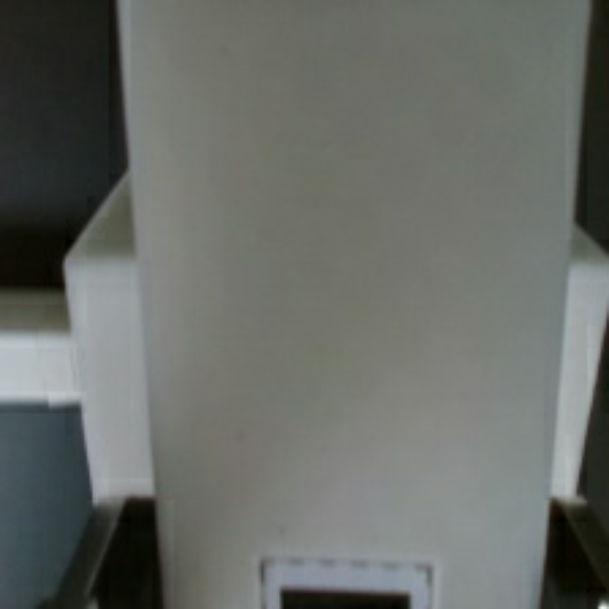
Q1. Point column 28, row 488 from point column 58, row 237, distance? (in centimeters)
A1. 9.4

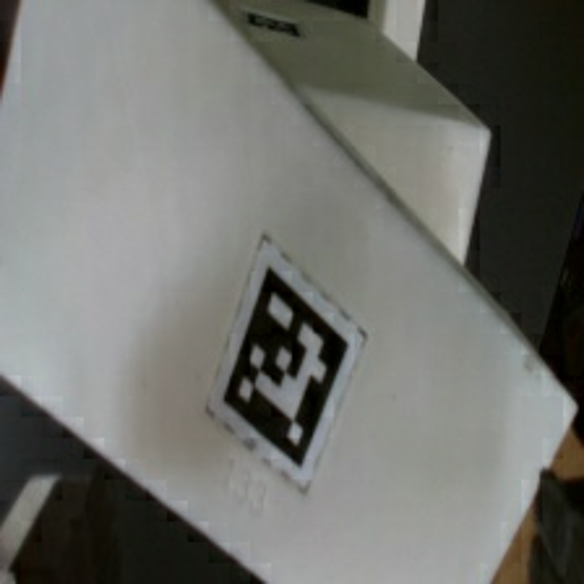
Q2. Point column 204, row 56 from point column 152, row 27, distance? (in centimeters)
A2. 0.9

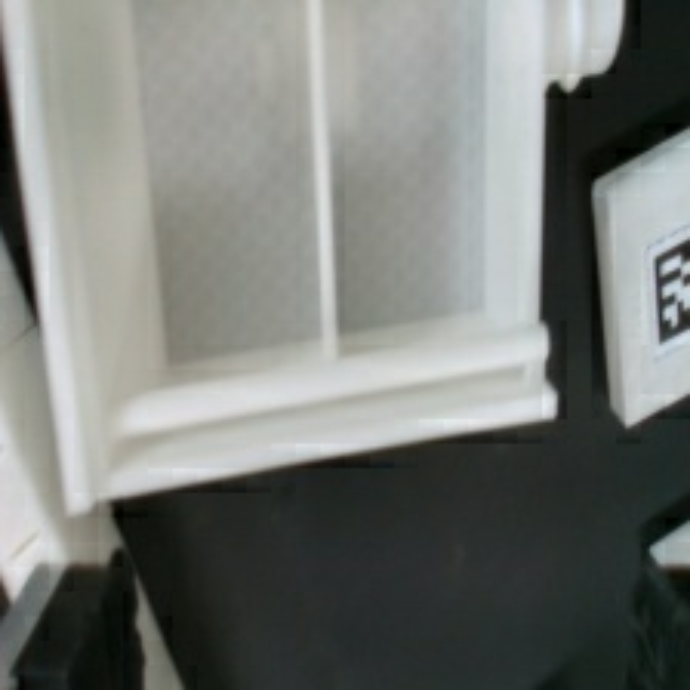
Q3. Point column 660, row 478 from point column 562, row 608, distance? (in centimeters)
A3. 5.1

